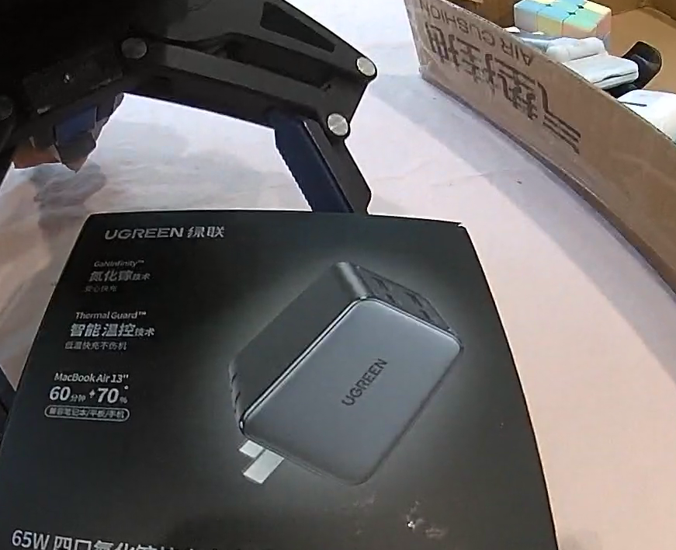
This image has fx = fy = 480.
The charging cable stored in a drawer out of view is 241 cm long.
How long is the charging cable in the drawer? The charging cable in the drawer is 241 cm long.
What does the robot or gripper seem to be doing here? Apparently handling a boxed charger
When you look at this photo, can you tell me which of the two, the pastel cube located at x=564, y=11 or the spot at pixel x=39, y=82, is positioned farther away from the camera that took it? the pastel cube located at x=564, y=11
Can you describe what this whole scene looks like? A dark retail box with a picture of a charger on it fills the foreground, and black mechanical gripper parts reach in from the upper left. Behind them is a pale pinkish surface, with an open cardboard box holding assorted items at the upper right.
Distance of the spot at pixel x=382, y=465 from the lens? ~8.4 cm
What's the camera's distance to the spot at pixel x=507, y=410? ~9.9 cm
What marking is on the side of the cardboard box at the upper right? It has large Chinese characters and the English words "AIR CUSHION" printed upside down.
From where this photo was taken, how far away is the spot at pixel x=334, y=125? ~15.0 cm
